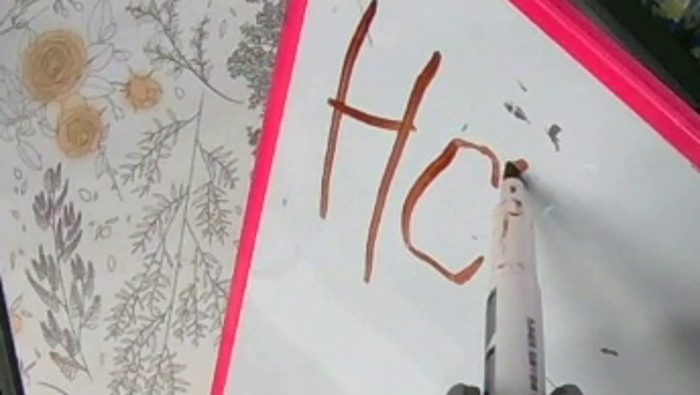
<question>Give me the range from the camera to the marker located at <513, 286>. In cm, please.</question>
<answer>15.0 centimetres</answer>
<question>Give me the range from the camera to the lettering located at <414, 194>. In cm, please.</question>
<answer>20.9 centimetres</answer>
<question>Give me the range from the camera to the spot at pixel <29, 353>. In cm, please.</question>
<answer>47.0 centimetres</answer>
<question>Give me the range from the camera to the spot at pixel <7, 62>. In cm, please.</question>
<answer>51.7 centimetres</answer>
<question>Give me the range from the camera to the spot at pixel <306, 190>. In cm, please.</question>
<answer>24.5 centimetres</answer>
